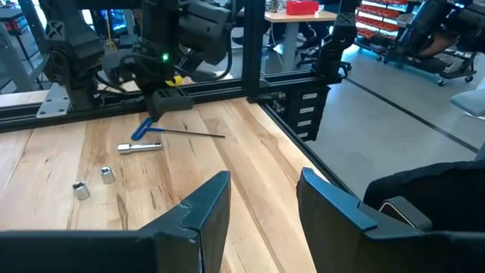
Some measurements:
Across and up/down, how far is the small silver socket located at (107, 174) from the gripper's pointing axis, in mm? Move the gripper 209 mm left and 113 mm down.
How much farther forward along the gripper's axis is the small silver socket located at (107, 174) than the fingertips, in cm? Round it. 22 cm from the fingertips.
